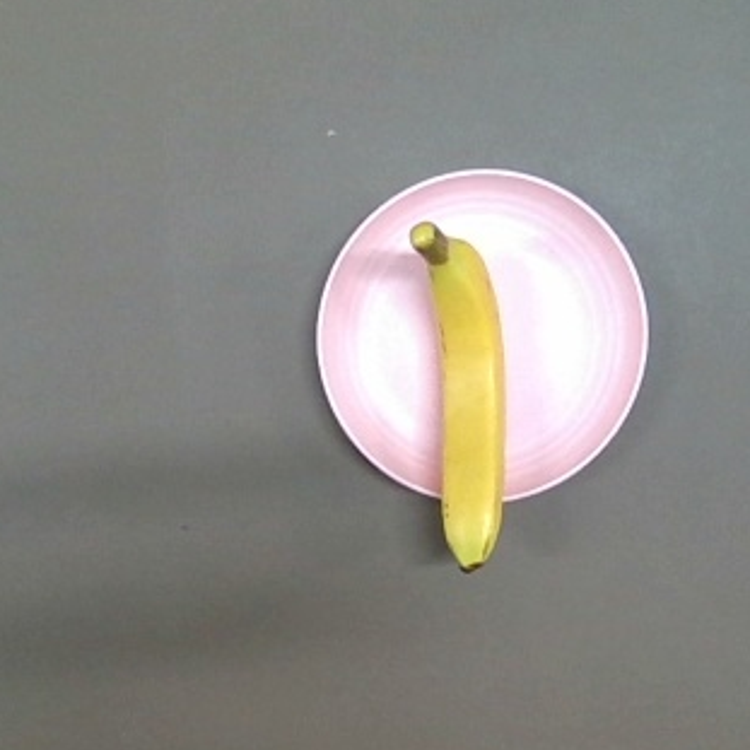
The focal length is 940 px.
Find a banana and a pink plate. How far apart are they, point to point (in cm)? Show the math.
Banana: at (461, 285), depth ~ 51.2 cm
Pink plate: at (565, 278), depth ~ 55.9 cm
Offset in the image plane ~ 6.8 cm
Depth offset = 55.9 - 51.2 = 4.7 cm
Distance = sqrt(offset in the image plane**2 + depth offset**2) = sqrt(6.8**2 + 4.7**2) = 8.3 cm
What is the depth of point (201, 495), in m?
0.597
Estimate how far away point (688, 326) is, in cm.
57.2
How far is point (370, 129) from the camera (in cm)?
55.6
